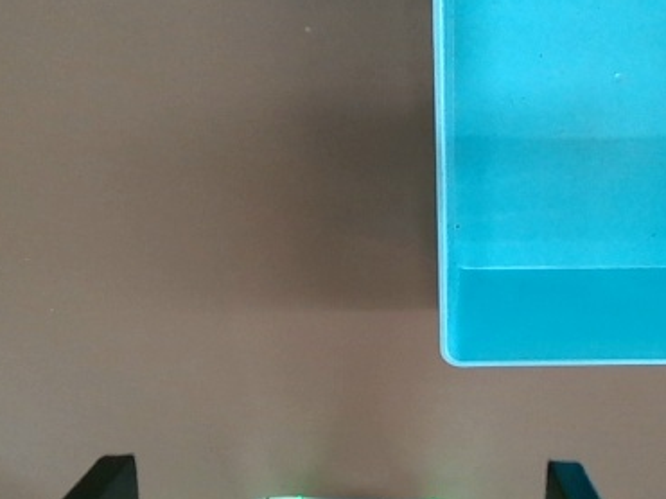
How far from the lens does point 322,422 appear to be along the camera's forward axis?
0.639 meters

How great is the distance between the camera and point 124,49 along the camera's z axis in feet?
1.552

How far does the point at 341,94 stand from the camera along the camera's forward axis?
1.540 ft

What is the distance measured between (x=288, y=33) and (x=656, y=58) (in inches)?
9.42

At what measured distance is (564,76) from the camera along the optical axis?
44.2 centimetres

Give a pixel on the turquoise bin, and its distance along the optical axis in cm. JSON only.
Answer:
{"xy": [623, 345], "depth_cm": 44.4}

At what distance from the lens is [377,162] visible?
0.493 metres

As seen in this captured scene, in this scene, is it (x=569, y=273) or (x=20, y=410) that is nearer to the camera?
(x=569, y=273)

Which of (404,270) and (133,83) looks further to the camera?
(404,270)

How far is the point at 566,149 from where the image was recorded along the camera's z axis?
46.9cm

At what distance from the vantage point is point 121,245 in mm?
560

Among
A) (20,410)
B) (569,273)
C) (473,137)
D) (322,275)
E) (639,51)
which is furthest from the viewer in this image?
(20,410)

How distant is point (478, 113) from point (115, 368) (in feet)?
1.276

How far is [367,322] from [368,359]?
0.040m

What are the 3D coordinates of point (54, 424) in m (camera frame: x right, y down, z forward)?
(-0.260, 0.164, 0.682)

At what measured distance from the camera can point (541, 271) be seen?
520mm

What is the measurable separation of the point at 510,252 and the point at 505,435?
19.7 centimetres

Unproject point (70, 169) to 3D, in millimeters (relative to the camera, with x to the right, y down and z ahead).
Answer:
(-192, -60, 529)
